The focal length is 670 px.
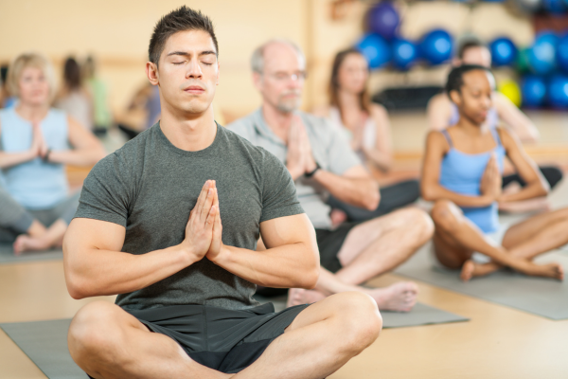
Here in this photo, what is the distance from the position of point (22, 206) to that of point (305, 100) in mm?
4643

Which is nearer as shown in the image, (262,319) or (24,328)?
(262,319)

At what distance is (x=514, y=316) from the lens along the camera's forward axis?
8.06 ft

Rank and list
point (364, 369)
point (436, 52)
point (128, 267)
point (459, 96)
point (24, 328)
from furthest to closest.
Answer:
point (436, 52), point (459, 96), point (24, 328), point (364, 369), point (128, 267)

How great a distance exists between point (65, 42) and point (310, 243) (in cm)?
603

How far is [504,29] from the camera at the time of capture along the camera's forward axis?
7.96 meters

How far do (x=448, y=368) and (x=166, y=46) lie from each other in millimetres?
1177

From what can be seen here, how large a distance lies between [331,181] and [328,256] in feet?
1.02

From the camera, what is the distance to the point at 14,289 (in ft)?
9.23

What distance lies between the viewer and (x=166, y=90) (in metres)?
1.63

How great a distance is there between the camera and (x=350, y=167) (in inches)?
108

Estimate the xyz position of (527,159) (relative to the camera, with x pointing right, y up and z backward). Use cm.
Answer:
(116, 14, -318)

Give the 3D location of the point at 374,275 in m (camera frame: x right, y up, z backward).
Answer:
(0.35, -0.33, -2.58)

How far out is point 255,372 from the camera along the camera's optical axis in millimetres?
1500

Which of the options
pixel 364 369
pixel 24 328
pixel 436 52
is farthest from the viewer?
pixel 436 52

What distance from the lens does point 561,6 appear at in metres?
7.30

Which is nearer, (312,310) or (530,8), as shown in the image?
(312,310)

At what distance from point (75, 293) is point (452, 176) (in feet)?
6.78

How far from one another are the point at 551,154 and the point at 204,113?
6.79 m

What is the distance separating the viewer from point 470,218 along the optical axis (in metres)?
3.12

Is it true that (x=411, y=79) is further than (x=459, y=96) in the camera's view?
Yes

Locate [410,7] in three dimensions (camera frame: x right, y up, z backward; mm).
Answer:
(1440, 2077, -7602)

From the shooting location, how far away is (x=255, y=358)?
1579 mm
